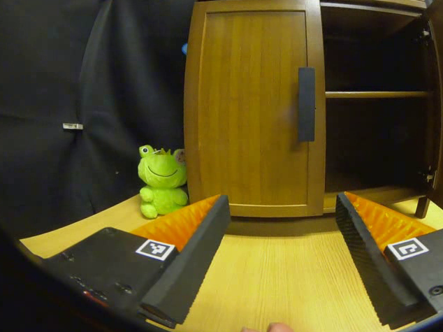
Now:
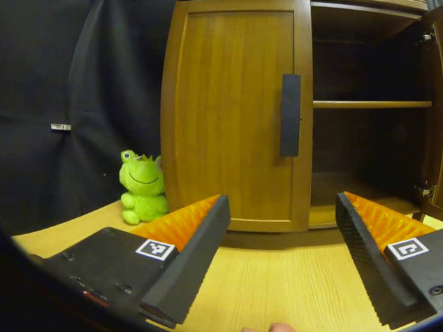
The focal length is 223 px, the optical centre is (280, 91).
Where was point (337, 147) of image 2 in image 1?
[344, 139]
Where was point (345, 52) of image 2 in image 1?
[350, 48]
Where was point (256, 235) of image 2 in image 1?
[271, 223]
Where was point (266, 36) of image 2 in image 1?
[281, 34]
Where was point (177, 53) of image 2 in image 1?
[198, 50]
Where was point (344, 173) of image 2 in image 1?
[356, 158]
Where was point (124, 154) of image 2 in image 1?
[142, 149]
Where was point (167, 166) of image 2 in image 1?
[190, 157]
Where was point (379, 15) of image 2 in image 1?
[382, 14]
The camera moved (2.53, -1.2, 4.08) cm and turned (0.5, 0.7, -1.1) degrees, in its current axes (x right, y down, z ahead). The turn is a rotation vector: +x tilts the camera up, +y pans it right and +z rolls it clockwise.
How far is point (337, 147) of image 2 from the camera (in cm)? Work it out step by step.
Same point in image 1: (344, 139)
Lens distortion: too large to triangulate
Depth by eye ≈ 74.7 cm
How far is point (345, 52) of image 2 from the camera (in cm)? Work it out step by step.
Same point in image 1: (350, 48)
Lens distortion: too large to triangulate
Depth by eye ≈ 74.6 cm
